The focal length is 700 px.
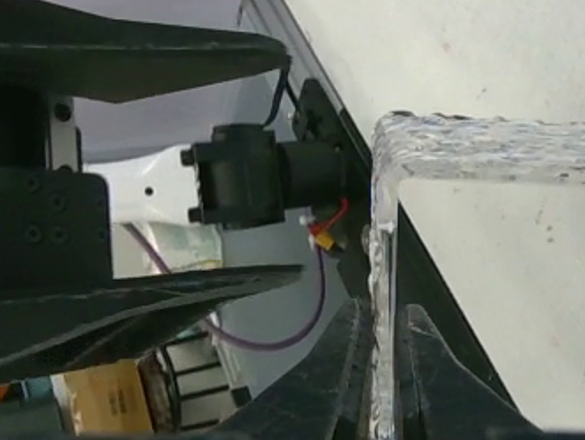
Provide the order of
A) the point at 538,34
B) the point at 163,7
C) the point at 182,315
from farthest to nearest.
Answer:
1. the point at 163,7
2. the point at 538,34
3. the point at 182,315

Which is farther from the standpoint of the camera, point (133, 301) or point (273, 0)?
point (273, 0)

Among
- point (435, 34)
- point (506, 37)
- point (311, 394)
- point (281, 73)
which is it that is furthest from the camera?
point (281, 73)

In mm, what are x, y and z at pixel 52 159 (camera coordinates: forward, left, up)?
(227, 73, 18)

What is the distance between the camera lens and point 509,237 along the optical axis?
458 millimetres

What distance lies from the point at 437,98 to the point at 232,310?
1.989 ft

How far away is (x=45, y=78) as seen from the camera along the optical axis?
0.20m

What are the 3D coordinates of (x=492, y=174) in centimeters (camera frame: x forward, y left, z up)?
(13.1, -3.9, 0.9)

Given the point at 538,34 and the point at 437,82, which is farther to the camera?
the point at 437,82

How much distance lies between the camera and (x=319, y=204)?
2.137 ft

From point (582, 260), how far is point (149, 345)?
283mm

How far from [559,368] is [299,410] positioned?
39.0cm

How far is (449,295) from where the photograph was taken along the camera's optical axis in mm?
530

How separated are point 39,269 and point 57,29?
2.88 inches

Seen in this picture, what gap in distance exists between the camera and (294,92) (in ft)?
2.45

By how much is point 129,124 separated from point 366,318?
0.85m

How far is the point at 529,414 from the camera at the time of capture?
0.46 meters

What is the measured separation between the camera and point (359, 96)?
24.61 inches

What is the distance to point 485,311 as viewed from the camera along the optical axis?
49.3cm

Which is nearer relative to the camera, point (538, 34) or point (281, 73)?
point (538, 34)

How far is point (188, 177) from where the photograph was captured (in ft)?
1.89

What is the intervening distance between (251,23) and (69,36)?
0.67 m

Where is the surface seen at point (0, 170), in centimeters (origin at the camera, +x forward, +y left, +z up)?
(21.0, 8.1, 1.4)
